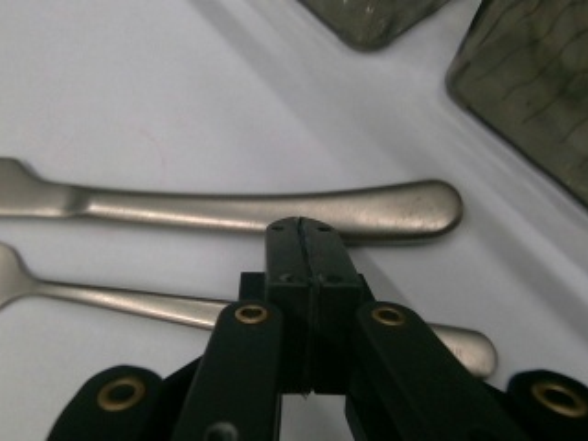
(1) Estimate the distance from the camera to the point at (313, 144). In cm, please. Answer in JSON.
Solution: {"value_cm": 12.6}
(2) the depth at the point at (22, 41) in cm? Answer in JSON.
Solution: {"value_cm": 14.4}
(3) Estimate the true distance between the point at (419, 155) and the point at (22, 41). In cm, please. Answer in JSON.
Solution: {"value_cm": 15.2}
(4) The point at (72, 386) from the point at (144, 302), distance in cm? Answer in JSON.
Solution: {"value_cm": 2.8}
